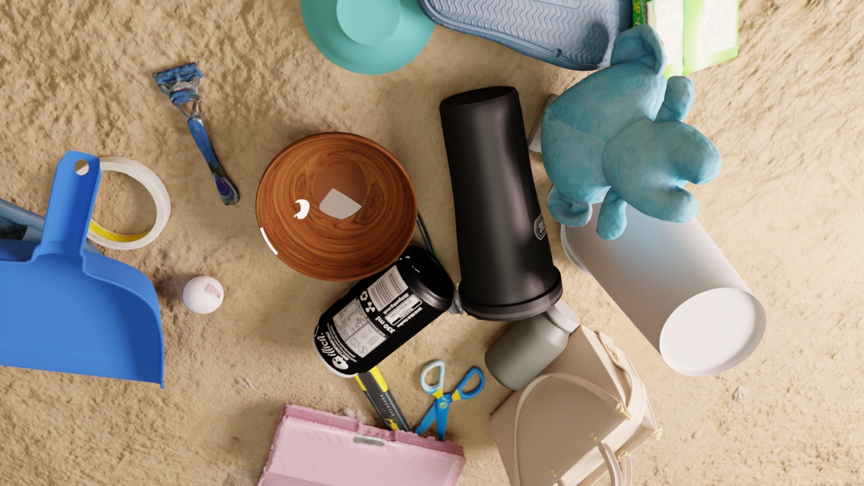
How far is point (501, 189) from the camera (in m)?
0.547
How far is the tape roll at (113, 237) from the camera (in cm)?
61.1
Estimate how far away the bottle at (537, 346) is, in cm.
69.7
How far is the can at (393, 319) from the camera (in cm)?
64.7
